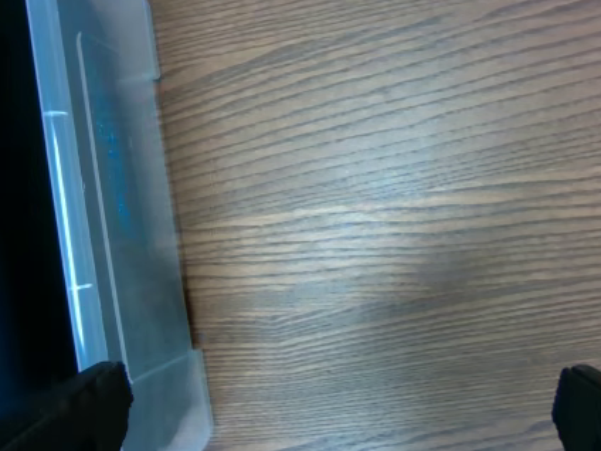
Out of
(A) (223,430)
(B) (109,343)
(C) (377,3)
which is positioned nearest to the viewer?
(B) (109,343)

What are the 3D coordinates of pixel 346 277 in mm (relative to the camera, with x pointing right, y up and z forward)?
(33, -37, 325)

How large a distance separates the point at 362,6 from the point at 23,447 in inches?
12.84

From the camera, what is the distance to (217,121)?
0.346 m

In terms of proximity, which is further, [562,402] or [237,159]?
[237,159]

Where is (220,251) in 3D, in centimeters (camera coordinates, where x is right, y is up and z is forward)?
(-5.8, -1.9, 34.5)

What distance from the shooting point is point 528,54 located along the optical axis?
297 mm

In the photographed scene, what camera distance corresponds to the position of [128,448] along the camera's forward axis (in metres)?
0.229

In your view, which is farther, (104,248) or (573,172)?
(573,172)

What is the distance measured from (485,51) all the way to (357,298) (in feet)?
0.631

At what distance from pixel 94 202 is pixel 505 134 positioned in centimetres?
25.4

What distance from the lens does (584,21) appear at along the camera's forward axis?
0.948ft

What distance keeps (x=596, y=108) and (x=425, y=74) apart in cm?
11.5

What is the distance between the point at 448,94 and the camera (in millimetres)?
309

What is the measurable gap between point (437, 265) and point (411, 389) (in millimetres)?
88

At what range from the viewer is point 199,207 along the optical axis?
349mm

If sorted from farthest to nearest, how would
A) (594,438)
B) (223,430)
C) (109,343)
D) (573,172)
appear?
(223,430)
(573,172)
(109,343)
(594,438)

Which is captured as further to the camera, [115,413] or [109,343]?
[109,343]

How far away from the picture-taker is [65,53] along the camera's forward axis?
227mm

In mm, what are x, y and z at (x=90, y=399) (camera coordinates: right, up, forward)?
(-37, -31, 84)

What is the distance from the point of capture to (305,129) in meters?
0.331

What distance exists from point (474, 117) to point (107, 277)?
24.6 centimetres

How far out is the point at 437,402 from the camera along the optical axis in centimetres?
31.1
